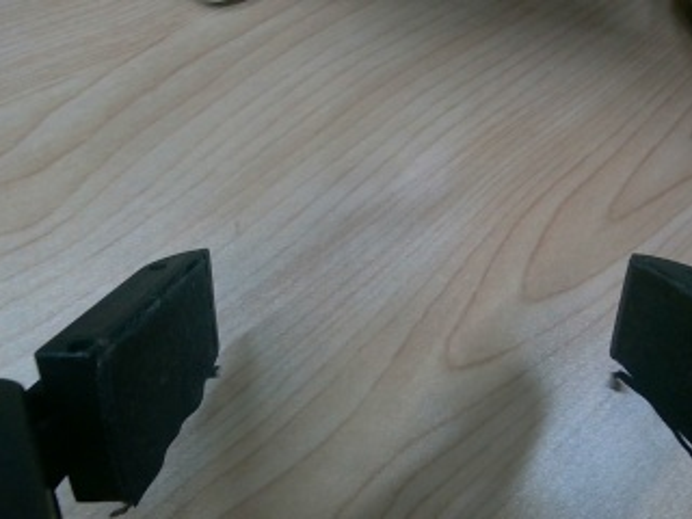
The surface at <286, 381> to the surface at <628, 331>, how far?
The distance is about 71 mm.
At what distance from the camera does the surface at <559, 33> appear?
Its depth is about 162 mm.
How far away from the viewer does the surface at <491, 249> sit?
Around 123 mm.
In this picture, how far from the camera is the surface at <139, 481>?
66 mm from the camera.
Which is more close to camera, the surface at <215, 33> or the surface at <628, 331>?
Pretty sure it's the surface at <628, 331>.
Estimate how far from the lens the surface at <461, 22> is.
Close to 161 mm.
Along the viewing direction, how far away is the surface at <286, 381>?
The surface at <286, 381> sits about 105 mm away.
